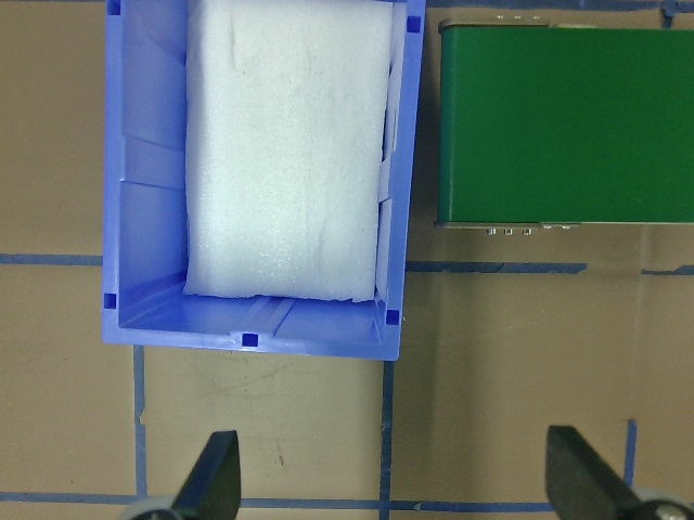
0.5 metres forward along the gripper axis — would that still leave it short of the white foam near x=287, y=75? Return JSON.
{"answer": false}
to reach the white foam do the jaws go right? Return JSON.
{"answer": false}
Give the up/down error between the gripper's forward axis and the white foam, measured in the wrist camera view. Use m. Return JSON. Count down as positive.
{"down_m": -0.184}
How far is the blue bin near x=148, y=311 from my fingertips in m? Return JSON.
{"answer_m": 0.271}
